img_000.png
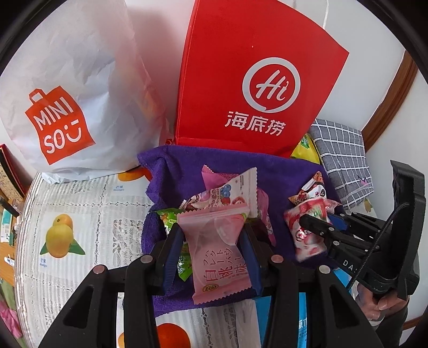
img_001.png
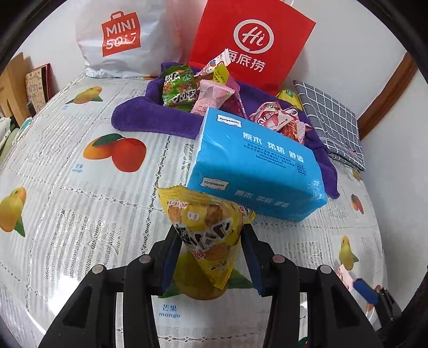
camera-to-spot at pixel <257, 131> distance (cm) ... 16.4
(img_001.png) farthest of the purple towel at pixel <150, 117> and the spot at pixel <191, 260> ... purple towel at pixel <150, 117>
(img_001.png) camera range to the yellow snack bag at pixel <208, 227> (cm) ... 8.4
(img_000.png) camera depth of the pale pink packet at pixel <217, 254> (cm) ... 10.8
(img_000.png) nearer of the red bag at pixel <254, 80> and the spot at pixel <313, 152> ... red bag at pixel <254, 80>
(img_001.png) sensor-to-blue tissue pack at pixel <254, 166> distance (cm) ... 13.6
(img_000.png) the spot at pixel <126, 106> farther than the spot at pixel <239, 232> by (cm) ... 3.7
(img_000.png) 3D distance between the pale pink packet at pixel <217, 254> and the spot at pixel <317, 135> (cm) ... 35.5
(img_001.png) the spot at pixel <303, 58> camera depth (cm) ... 31.5
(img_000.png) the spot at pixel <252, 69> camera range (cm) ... 15.3
